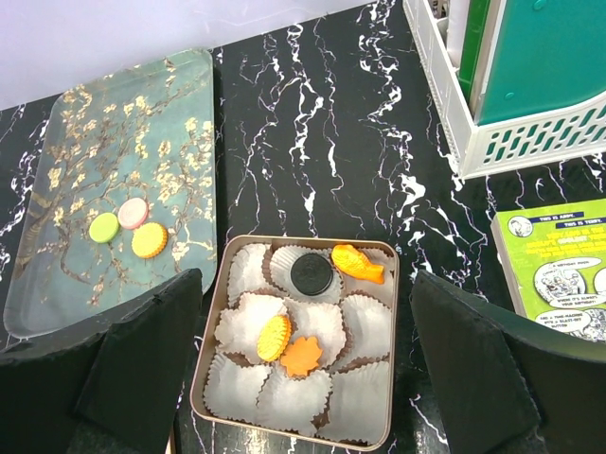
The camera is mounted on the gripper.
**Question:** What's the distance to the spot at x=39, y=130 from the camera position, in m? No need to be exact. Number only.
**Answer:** 0.66

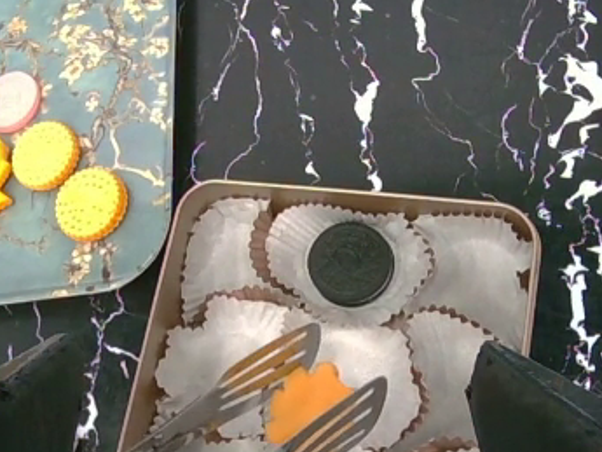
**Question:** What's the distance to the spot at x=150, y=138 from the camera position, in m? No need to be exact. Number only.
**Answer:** 0.45

